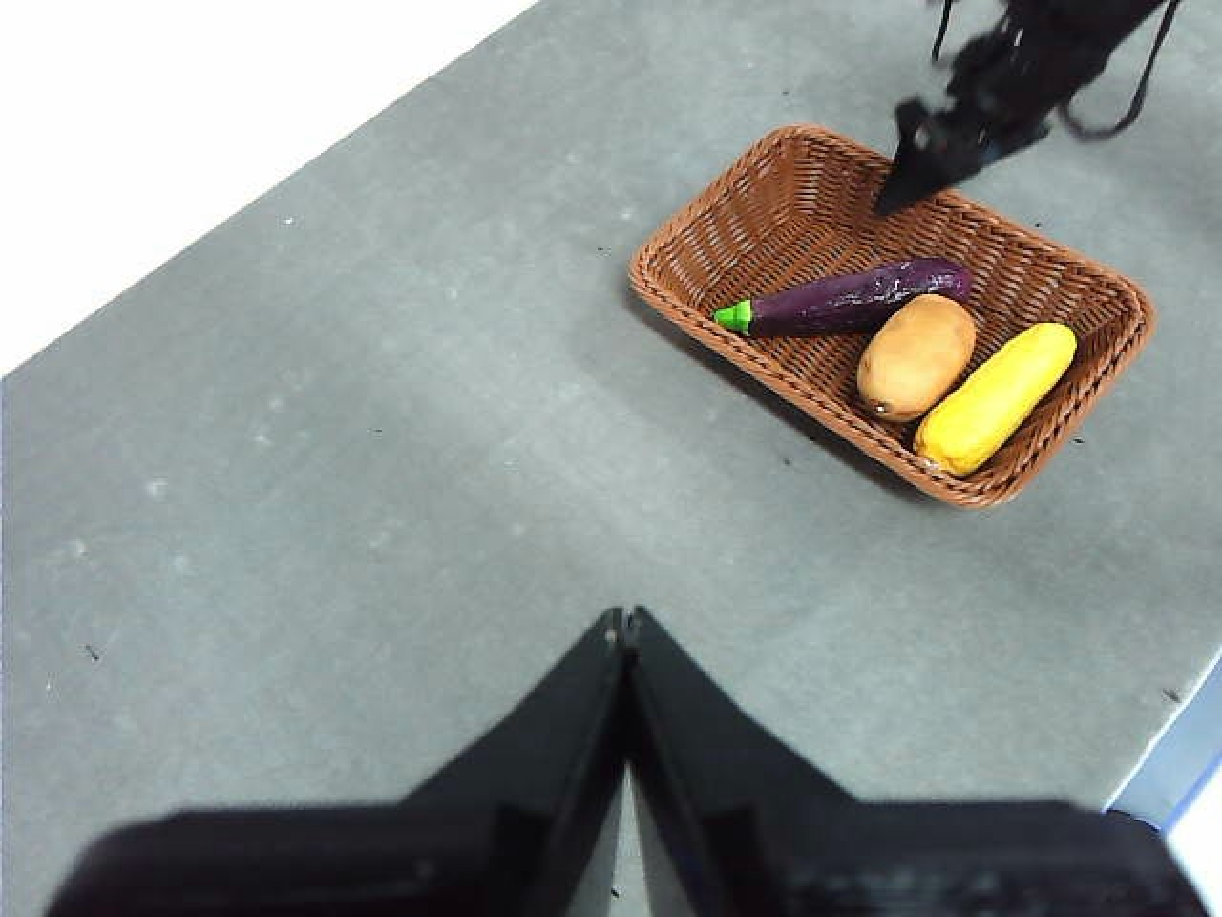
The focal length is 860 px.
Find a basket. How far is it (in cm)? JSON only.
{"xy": [787, 218], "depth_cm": 68.3}
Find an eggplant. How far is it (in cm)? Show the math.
Position in the image: (854, 300)
Opposite edges: (730, 329), (969, 277)
Span in the image = √((969 - 730)² + (329 - 277)²) = 245 px
True span ≈ 16.3 cm
Depth = focal length × true span / span in the image = 860 × 16.3 / 245 = 57.2 cm
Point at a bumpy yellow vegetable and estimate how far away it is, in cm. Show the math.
Position in the image: (990, 405)
Opposite edges: (976, 371), (1021, 421)
Span in the image = √((1021 - 976)² + (421 - 371)²) = 67 px
True span ≈ 4.0 cm
Depth = focal length × true span / span in the image = 860 × 4.0 / 67 = 51.3 cm
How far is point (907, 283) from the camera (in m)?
0.584
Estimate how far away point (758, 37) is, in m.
0.806
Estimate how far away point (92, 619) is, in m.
0.592
